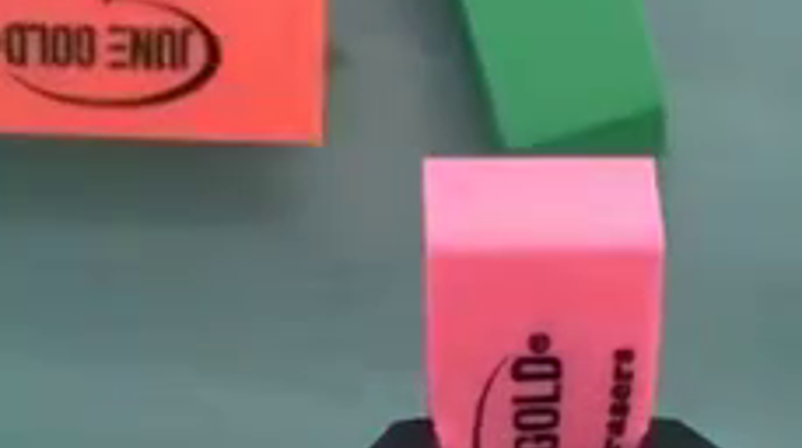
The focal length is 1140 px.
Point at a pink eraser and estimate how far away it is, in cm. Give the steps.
Location: (541, 222)
Edges: (432, 414), (649, 414)
Apparent size = 649 - 432 = 217 px
Real size ≈ 1.9 cm
Distance from the camera = focal length × real size / apparent size = 1140 × 1.9 / 217 = 10.0 cm
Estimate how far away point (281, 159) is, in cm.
13.7
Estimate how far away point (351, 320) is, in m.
0.140
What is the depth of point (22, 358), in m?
0.136
